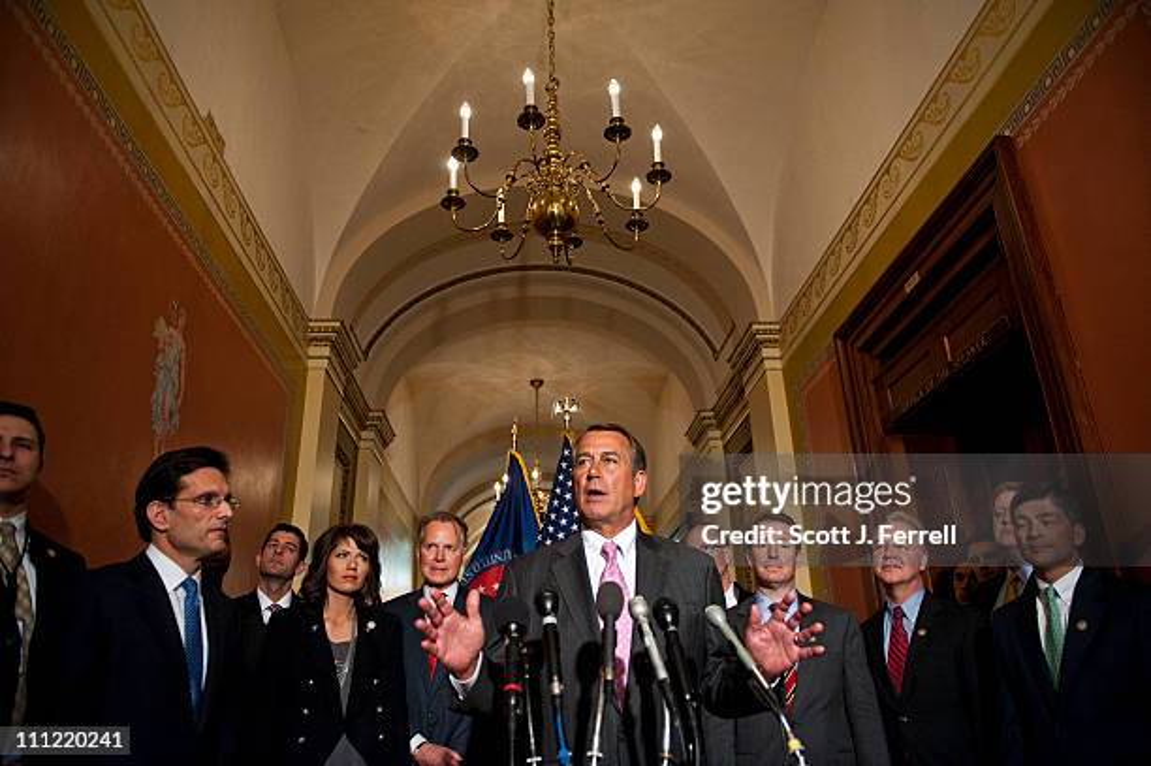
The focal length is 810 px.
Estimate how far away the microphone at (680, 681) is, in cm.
142.9
